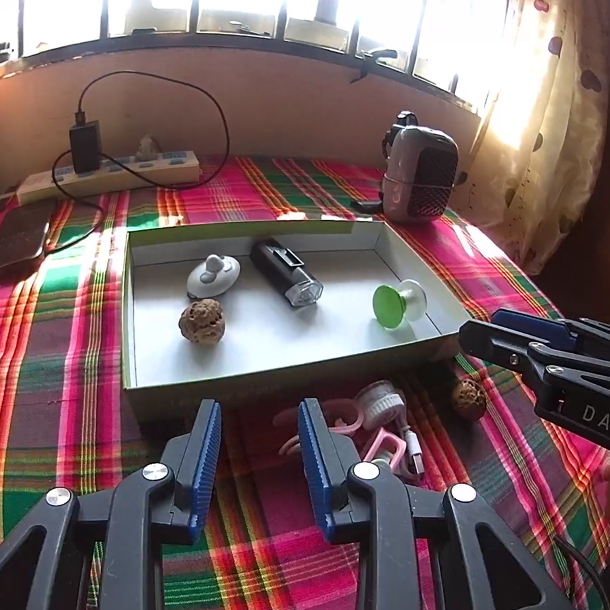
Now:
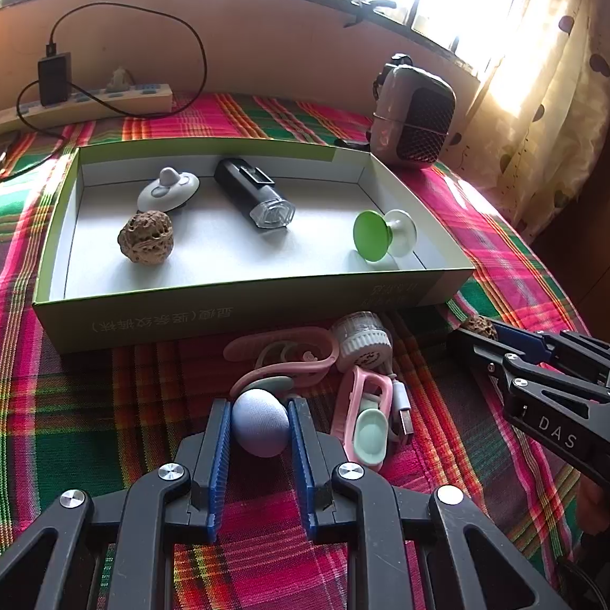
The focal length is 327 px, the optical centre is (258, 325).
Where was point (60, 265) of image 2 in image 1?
[131, 347]
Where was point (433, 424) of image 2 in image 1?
[443, 463]
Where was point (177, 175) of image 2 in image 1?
[221, 261]
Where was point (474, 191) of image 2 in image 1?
[481, 235]
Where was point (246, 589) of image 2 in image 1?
[300, 596]
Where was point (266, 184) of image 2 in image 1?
[298, 266]
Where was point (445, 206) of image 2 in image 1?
[454, 258]
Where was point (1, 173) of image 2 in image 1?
[47, 244]
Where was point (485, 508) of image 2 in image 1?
hidden
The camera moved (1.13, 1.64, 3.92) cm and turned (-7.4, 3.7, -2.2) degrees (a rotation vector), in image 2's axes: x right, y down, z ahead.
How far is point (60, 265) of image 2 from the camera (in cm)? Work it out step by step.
Same point in image 1: (131, 347)
Lens distortion: too large to triangulate
Depth ≈ 14.1 cm
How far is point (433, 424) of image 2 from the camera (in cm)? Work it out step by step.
Same point in image 1: (443, 463)
Lens distortion: too large to triangulate
Depth ≈ 14.4 cm
